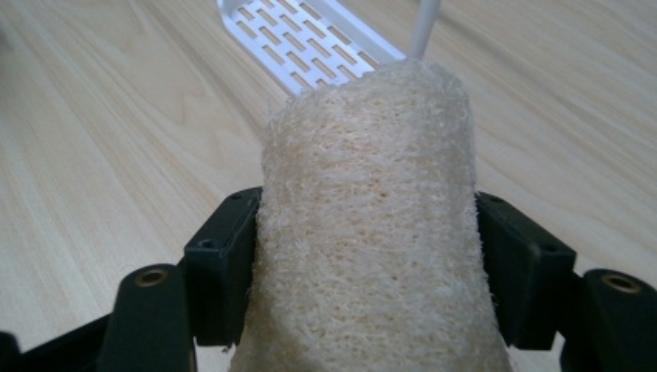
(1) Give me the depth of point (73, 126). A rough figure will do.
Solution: 211 millimeters.
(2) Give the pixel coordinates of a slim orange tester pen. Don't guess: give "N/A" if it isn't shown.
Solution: N/A
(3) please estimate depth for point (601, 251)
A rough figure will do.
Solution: 175 millimeters.
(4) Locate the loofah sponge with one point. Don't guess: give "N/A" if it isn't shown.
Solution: (364, 225)
